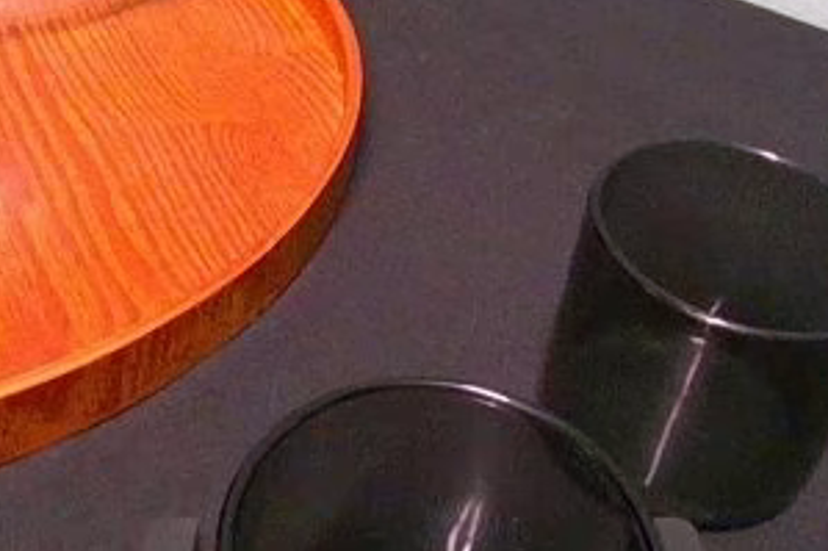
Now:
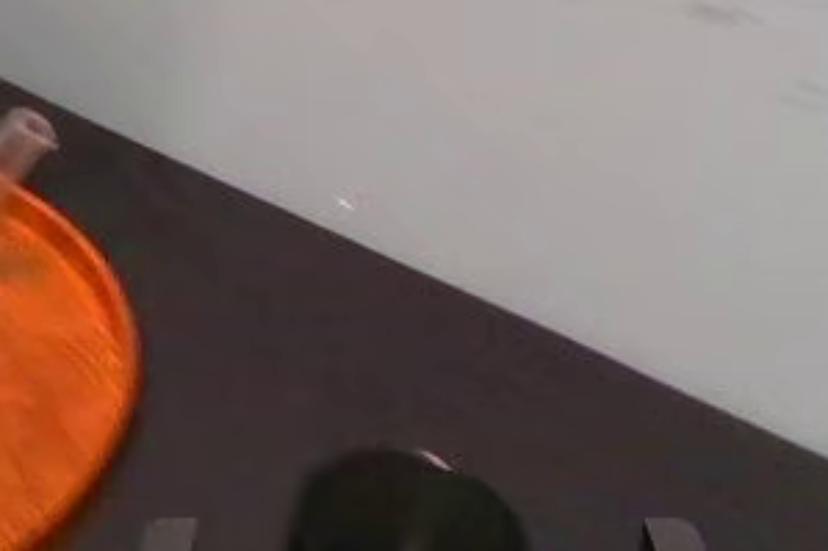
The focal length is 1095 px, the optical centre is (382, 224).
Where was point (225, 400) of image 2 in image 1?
[466, 117]
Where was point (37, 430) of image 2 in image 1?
[255, 150]
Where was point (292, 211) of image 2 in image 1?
out of view
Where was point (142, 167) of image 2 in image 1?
out of view
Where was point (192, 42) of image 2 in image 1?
out of view
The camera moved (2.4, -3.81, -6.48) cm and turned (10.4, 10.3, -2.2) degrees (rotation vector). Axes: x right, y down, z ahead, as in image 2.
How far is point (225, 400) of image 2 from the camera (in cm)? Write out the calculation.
Same point in image 1: (466, 117)
Lens distortion: small
Without the rotation = (466, 117) rotated by (-10.4, -10.3, 2.2) degrees = (268, 316)
Shift in y = 316 - 400 = -84 px
Pixels from centre = 316 - 224 = 92 px
Depth = (focal length * move down - pixels from centre * move ahead) / shift = (1095 * (-3.81) - 92 * (-6.48)) / (-84) = (-4171.95 - (-596.16)) / (-84) = -3575.79 / (-84) = 42.6 cm
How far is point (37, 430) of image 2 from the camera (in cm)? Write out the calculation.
Same point in image 1: (255, 150)
Lens distortion: small
Without the rotation = (255, 150) rotated by (-10.4, -10.3, 2.2) degrees = (47, 342)
Shift in y = 342 - 430 = -88 px
Pixels from centre = 342 - 224 = 118 px
Depth = (focal length * move down - pixels from centre * move ahead) / shift = (1095 * (-3.81) - 118 * (-6.48)) / (-88) = (-4171.95 - (-764.64)) / (-88) = -3407.31 / (-88) = 38.7 cm
